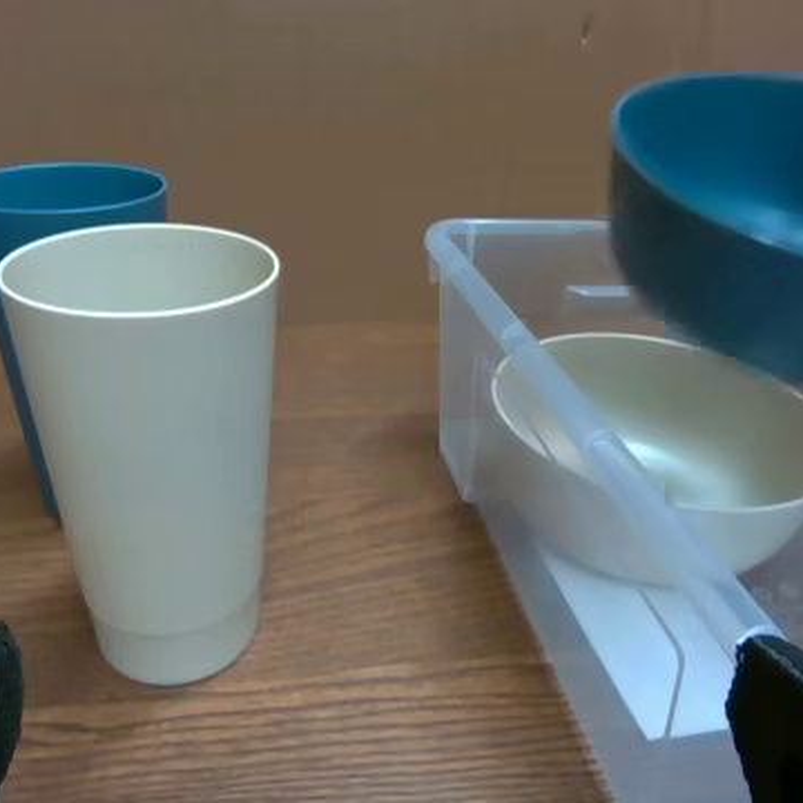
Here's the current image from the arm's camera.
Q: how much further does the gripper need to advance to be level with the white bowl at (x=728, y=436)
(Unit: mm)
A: 285mm
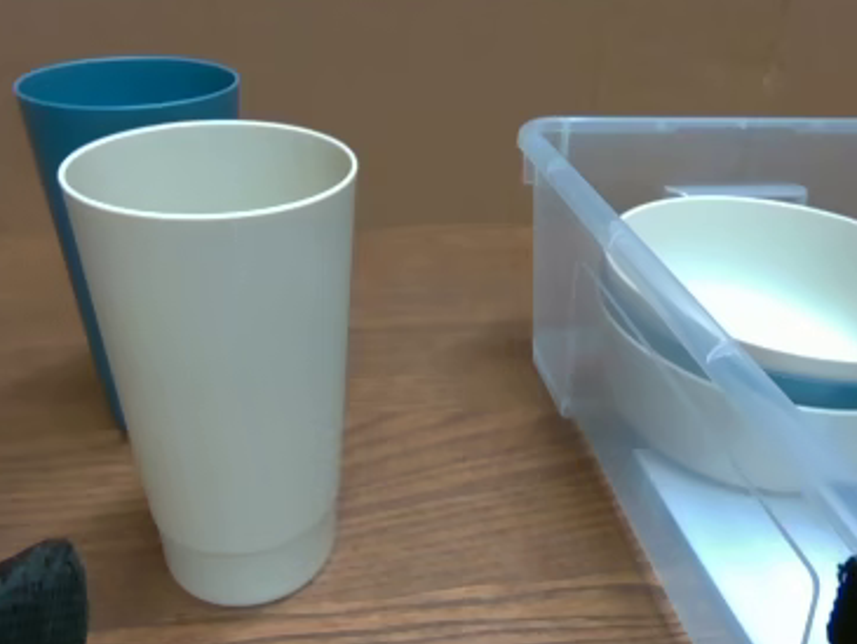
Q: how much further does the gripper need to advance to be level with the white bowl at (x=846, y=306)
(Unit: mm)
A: 292mm
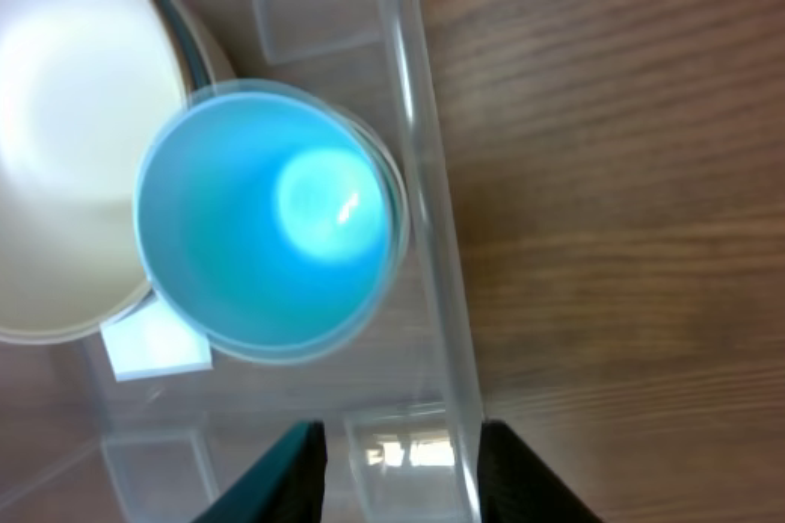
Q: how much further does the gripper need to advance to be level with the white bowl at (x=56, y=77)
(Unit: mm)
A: 190mm
